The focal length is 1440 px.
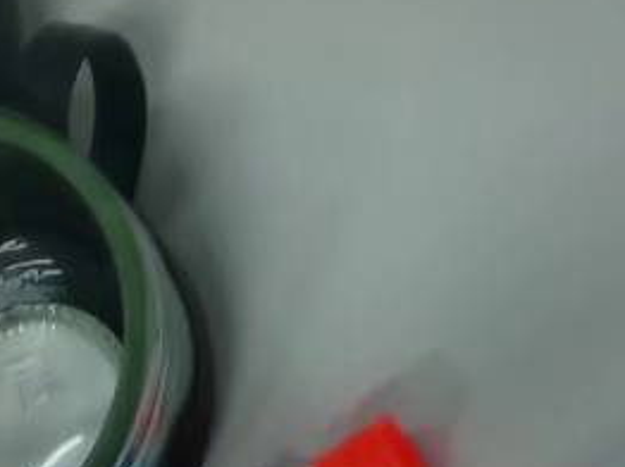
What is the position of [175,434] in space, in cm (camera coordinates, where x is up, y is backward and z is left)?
(-3.0, -21.2, 2.0)

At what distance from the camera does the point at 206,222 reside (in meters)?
0.25

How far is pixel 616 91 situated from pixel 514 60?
0.059 feet

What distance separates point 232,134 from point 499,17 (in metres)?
0.05

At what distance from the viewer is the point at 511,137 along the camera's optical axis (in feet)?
0.80

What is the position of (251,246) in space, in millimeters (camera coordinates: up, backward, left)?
(-2, -249, 11)

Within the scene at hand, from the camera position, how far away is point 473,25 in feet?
0.83

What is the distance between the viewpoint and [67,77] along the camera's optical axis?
0.23m

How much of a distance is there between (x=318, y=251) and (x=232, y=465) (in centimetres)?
3.9

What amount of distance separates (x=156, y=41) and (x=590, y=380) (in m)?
0.10

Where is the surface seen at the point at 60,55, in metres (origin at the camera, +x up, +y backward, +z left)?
(0.029, -0.233, 0.041)

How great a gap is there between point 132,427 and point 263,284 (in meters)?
0.06

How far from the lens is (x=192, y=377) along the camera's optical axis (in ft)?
0.70

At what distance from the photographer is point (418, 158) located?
247 millimetres

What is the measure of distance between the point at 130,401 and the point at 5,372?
6.2 cm

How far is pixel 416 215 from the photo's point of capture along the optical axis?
0.801ft

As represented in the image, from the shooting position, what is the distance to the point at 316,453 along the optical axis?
0.23 metres

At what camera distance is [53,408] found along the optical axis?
0.25 m

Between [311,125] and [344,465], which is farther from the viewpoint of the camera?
[311,125]
